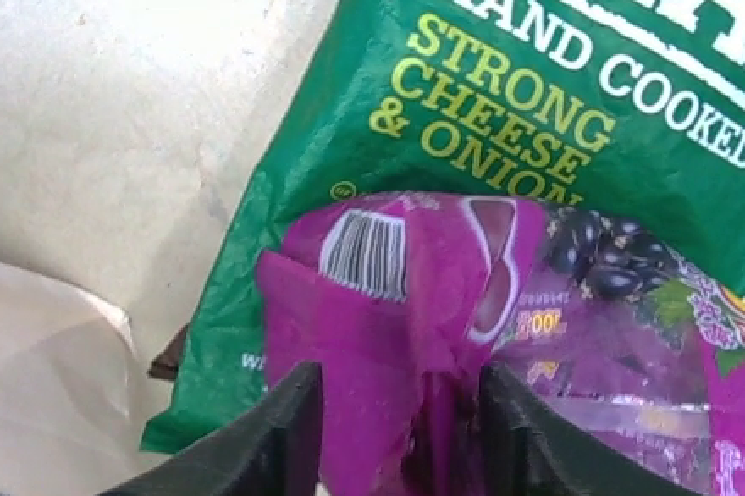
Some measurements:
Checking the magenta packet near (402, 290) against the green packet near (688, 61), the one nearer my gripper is the magenta packet.
